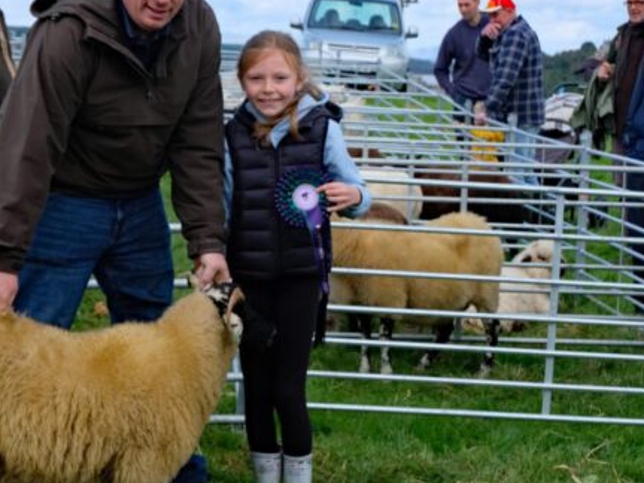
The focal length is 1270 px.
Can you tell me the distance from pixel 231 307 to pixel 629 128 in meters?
5.12

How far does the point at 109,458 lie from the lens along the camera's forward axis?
4029mm

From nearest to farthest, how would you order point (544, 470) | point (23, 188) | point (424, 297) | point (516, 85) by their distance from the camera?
point (23, 188), point (544, 470), point (424, 297), point (516, 85)

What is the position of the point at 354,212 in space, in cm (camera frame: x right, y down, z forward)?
(11, -10, 439)

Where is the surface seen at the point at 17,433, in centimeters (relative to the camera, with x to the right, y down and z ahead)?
(-95, 60, 387)

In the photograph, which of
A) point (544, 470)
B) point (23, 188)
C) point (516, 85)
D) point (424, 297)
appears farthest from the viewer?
point (516, 85)

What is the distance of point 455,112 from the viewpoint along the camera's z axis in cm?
1179

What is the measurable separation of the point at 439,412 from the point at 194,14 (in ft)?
8.65

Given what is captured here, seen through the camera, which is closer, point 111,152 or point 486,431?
point 111,152

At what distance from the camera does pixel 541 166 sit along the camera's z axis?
25.2 feet

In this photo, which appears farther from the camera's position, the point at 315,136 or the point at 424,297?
the point at 424,297

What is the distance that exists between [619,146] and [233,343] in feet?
19.0

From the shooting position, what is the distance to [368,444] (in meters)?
5.64

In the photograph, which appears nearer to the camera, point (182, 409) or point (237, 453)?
point (182, 409)

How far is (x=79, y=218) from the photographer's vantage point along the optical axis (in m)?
4.17

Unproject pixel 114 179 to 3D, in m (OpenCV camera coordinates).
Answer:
(-0.69, -0.21, 4.17)

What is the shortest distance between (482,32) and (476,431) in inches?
247

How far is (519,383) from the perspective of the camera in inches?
250

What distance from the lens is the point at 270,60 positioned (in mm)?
4251

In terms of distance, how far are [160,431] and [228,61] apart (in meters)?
16.4

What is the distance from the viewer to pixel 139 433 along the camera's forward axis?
4.04m

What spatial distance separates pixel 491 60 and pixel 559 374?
15.4 feet

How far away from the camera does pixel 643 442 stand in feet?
19.6
